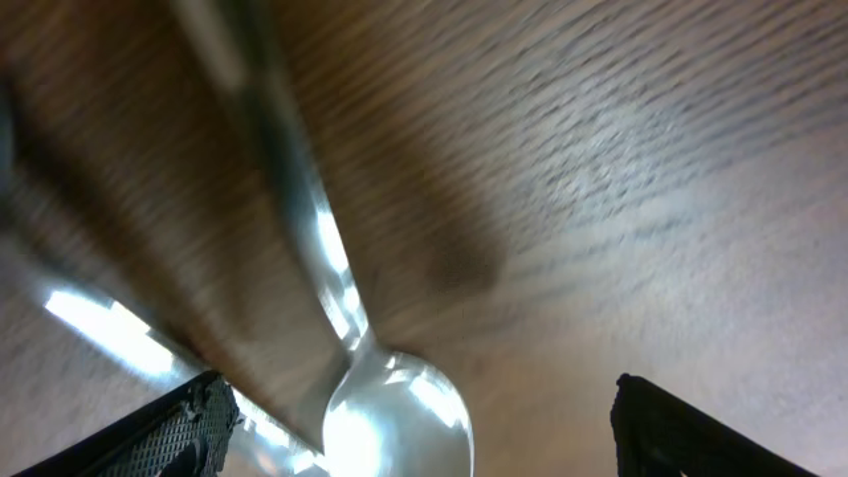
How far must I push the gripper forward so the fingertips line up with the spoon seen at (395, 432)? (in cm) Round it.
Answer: 2 cm.
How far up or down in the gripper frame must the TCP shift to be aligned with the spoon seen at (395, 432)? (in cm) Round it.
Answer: Down: 3 cm.
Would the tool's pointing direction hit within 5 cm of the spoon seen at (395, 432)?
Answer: Yes.
